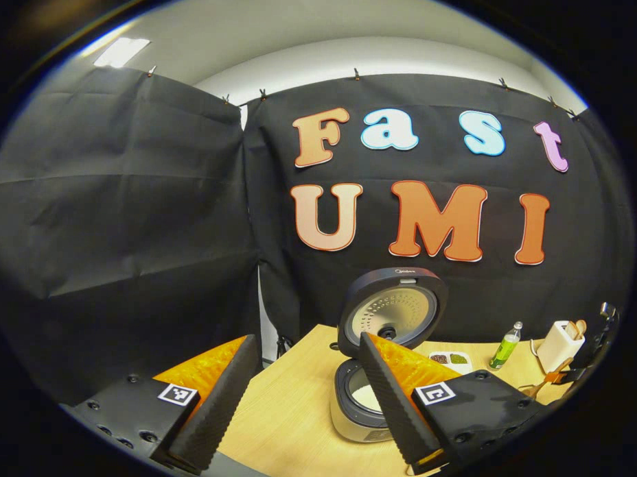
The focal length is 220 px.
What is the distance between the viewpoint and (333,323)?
100.2cm

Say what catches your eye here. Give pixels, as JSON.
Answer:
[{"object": "open rice cooker", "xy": [362, 406]}, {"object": "bottle", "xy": [506, 345]}]

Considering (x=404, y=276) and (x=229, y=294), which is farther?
(x=229, y=294)

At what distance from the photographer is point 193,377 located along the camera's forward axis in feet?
0.251

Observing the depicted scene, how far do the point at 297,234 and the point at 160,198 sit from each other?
23.88 inches

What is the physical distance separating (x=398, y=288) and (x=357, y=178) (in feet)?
1.887

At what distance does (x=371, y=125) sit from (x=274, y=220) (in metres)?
0.684

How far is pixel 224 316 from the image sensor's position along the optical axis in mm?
896

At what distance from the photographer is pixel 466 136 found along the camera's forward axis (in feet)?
2.004

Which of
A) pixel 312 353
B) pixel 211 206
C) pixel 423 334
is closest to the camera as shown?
pixel 423 334

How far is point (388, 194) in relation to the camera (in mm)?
767

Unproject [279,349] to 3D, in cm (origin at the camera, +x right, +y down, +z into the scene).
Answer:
(-23.4, 77.8, 117.3)

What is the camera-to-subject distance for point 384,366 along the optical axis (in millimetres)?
99

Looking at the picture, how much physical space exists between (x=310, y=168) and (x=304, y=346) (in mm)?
820

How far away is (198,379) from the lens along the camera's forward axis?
7.6 centimetres

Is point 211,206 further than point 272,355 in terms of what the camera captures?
No

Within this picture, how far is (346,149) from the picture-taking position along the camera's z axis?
2.713 feet

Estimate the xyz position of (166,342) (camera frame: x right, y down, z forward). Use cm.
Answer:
(-57.3, 44.9, 59.7)
